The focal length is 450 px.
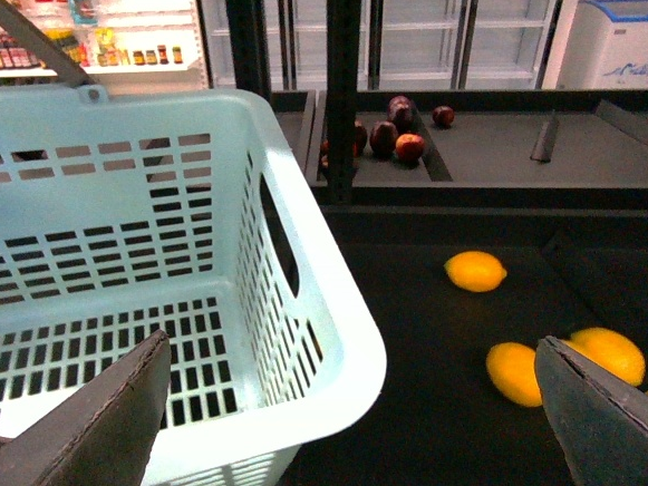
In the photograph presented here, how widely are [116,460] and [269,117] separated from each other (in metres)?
0.275

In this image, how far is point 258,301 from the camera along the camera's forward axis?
0.337 metres

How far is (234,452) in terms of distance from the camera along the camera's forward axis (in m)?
0.151

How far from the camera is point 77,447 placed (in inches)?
2.59

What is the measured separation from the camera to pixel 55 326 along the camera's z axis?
1.324 ft

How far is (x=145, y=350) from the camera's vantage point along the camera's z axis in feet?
0.288

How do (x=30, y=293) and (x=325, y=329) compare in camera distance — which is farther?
(x=30, y=293)

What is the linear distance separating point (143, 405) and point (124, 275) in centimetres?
35.8

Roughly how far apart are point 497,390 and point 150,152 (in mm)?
477

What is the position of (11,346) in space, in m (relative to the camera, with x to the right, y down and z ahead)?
(-0.279, 0.092, 0.387)

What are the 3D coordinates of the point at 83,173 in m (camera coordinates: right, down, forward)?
(-0.191, -0.055, 0.347)

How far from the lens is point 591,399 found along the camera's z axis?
0.082 metres

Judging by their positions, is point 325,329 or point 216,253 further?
point 216,253

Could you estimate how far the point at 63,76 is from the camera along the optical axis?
11.99 inches

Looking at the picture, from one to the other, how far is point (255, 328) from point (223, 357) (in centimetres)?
5.2

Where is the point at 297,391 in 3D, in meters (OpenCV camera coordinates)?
(-0.016, 0.090, 0.266)

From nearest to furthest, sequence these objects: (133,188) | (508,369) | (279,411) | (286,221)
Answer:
(279,411) < (286,221) < (133,188) < (508,369)

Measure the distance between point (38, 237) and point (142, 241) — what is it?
0.272 feet

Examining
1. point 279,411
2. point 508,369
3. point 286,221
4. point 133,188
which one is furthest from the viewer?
point 508,369

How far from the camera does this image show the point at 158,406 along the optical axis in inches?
3.62

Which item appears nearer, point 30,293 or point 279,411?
point 279,411

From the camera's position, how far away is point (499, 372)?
0.537 meters

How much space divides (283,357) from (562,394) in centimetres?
21.6
